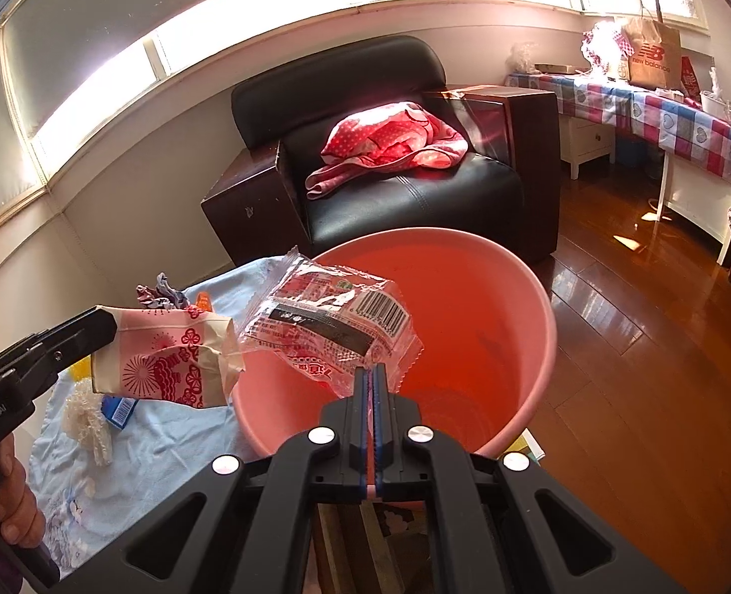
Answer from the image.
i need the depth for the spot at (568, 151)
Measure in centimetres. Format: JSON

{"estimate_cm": 113.1}

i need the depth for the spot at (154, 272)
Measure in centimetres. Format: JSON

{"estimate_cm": 127.7}

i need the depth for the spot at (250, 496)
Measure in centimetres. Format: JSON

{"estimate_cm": 6.3}

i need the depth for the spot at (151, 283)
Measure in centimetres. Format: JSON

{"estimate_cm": 130.1}

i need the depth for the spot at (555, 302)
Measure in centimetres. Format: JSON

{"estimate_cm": 76.2}

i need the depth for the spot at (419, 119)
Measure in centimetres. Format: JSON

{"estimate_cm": 81.7}

